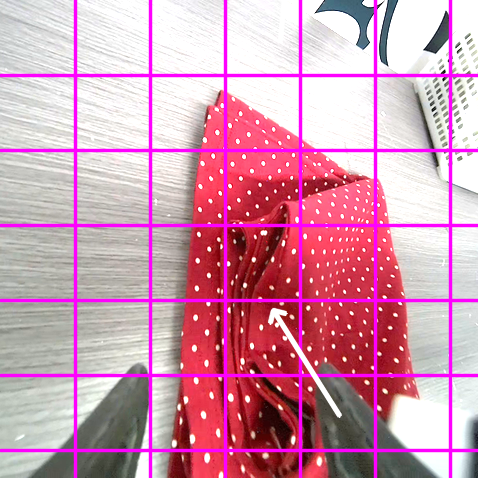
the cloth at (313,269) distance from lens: 7.8 in
